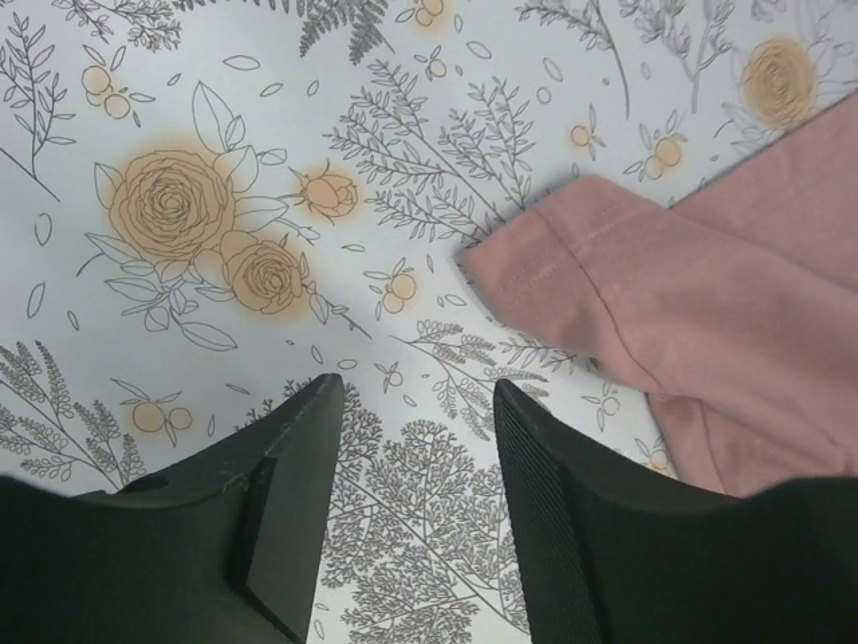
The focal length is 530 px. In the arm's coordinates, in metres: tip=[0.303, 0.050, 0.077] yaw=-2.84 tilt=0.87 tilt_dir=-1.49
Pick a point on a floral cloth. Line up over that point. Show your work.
Floral cloth: at (248, 187)
Spot straight below the gripper: (377, 366)
Gap right in the image ~ -0.048 m
Gap up in the image ~ 0.067 m
Image right, in the arm's axes = (cos(yaw), sin(yaw)) = (cos(-2.84), sin(-2.84)) = (-0.955, -0.297)
Image up, in the arm's axes = (-sin(yaw), cos(yaw)) = (0.297, -0.955)
Move = gap right * image right + gap up * image up = -0.048 * (-0.955, -0.297) + 0.067 * (0.297, -0.955) = (0.066, -0.050) m
Target = tip + move = (0.303, 0.050) + (0.066, -0.050) = (0.369, 0.000) m
Length of the move = sqrt(0.066**2 + (-0.050)**2) = 0.083 m
Already lined up (within 0.02 m)? 0.083 >= 0.02, so no
